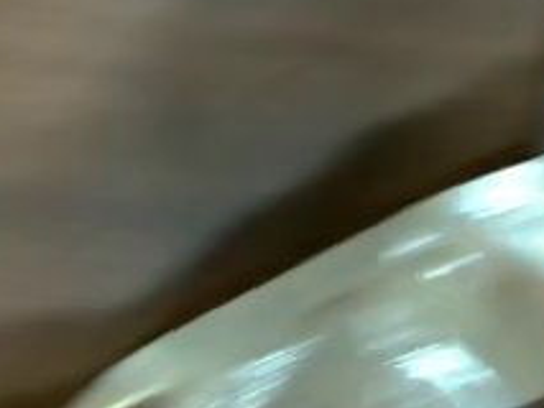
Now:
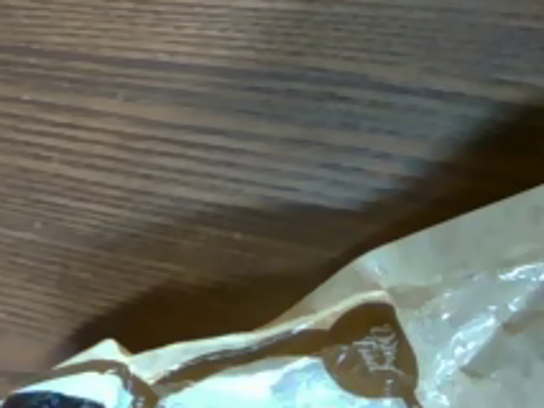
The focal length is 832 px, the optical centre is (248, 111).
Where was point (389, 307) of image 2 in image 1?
[153, 406]
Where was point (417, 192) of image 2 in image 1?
[185, 287]
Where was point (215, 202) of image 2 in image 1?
out of view
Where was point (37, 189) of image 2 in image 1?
out of view
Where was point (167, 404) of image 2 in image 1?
out of view
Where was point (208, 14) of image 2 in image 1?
out of view
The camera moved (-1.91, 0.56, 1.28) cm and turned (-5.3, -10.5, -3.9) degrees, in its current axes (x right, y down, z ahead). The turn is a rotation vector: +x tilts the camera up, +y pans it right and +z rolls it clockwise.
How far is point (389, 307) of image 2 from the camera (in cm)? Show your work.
Match in image 1: (153, 406)
Lens distortion: small
Corrected for the turn = (153, 406) rotated by (5.3, 10.5, 3.9) degrees = (290, 319)
Disparity in x = 290 - 389 = -99 px
Pixels from centre = 290 - 248 = 42 px
Depth = (focal length × move right - pixels from centre × move ahead) / disparity = (832 × (-1.91) - 42 × 1.28) / (-99) = (-1589.12 - 53.76) / (-99) = -1642.88 / (-99) = 16.6 cm
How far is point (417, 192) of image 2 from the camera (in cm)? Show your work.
Match in image 1: (185, 287)
Lens distortion: small
Corrected for the turn = (185, 287) rotated by (5.3, 10.5, 3.9) degrees = (329, 209)
Disparity in x = 329 - 417 = -88 px
Pixels from centre = 329 - 248 = 81 px
Depth = (focal length × move right - pixels from centre × move ahead) / disparity = (832 × (-1.91) - 81 × 1.28) / (-88) = (-1589.12 - 103.68) / (-88) = -1692.8 / (-88) = 19.2 cm
